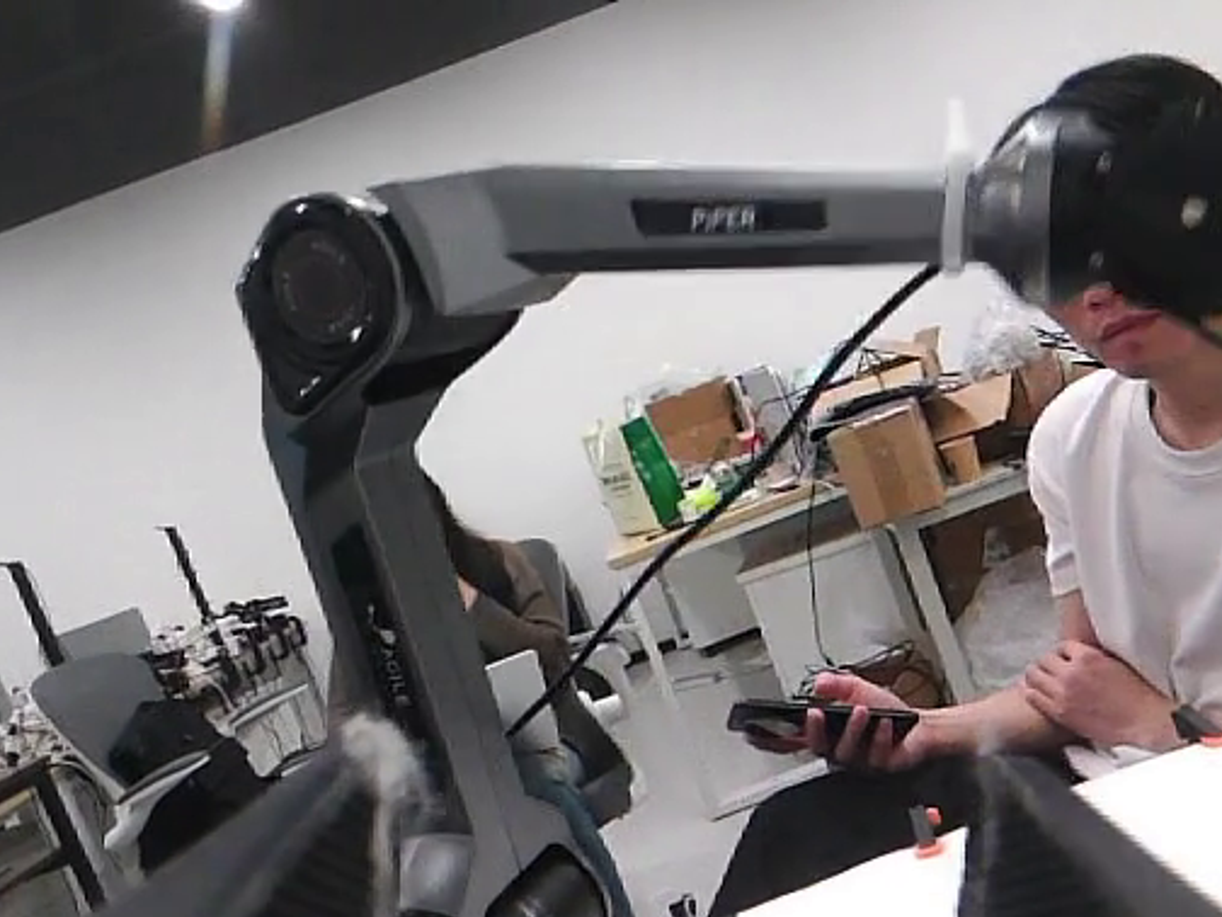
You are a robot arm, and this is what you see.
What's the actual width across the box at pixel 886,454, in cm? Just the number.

18.4

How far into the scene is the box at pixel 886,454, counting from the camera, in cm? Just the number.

226.9

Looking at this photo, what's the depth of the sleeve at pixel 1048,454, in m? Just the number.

1.100

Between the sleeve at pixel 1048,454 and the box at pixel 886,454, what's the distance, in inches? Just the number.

46.2

